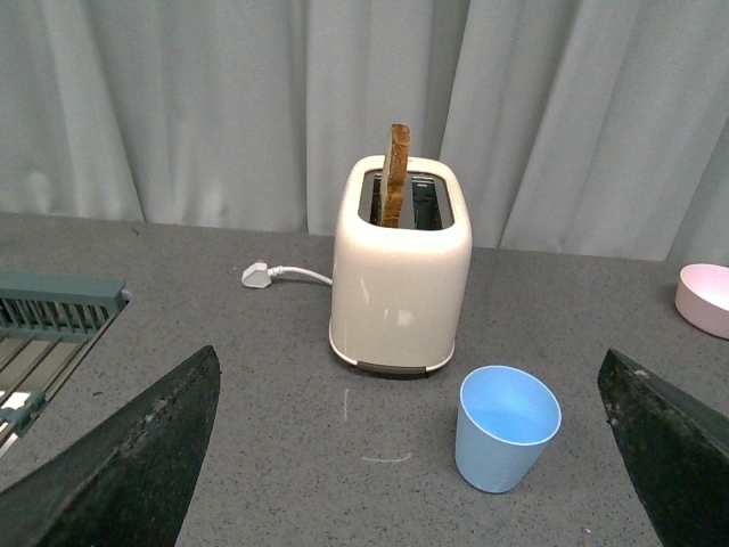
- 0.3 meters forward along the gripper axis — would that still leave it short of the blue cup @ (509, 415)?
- nope
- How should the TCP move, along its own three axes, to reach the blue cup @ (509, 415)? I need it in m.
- right 0.120 meters, then down 0.233 meters, then forward 0.208 meters
